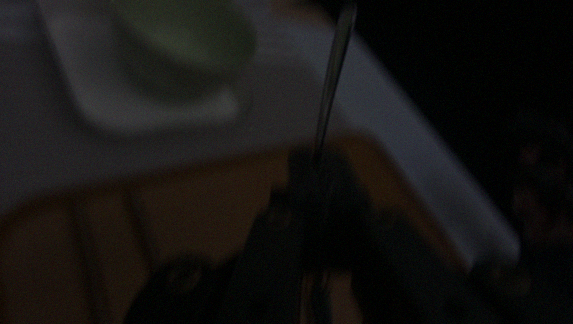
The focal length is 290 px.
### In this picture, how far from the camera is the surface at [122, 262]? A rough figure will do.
0.17 meters

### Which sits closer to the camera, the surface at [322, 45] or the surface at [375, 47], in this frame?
The surface at [322, 45]

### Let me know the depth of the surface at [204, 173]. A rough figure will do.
0.23 meters

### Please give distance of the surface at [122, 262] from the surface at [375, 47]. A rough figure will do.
1.36 meters

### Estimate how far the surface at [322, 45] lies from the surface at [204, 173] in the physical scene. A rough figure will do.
0.36 meters

